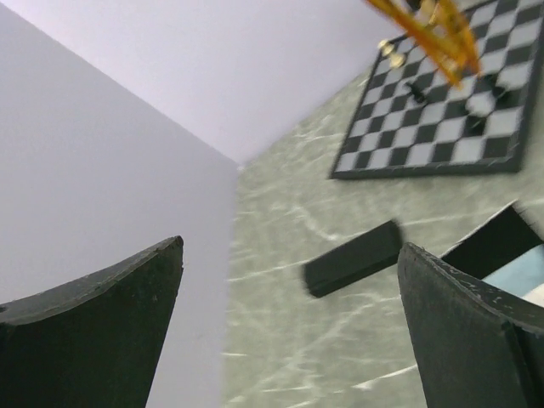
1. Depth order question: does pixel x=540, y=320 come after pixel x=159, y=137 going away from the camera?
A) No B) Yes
A)
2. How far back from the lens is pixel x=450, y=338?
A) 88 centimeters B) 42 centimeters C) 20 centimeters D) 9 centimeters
D)
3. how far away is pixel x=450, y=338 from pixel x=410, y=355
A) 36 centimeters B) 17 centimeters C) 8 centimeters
A)
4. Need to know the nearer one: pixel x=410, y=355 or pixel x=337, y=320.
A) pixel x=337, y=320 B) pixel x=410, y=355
B)
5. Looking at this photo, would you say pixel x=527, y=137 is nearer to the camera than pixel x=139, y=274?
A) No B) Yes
A)
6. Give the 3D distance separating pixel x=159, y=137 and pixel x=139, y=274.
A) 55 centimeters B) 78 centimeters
B)
